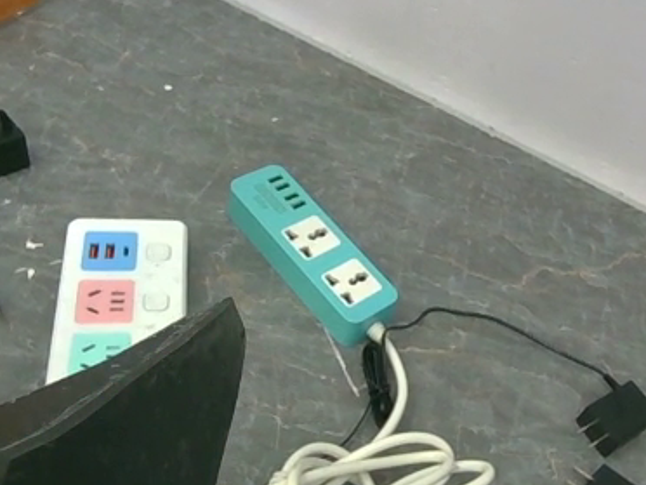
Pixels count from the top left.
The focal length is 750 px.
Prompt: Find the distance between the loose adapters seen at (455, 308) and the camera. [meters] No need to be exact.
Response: around 0.59 m

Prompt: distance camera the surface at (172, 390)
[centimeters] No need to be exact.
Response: around 12 cm

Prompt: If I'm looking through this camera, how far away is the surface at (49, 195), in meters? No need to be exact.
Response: around 0.61 m

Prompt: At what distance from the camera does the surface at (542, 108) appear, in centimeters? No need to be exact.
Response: around 73 cm

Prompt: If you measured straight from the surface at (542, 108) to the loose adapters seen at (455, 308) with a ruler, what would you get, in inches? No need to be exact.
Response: around 10 in

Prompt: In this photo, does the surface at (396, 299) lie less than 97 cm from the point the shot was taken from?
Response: yes

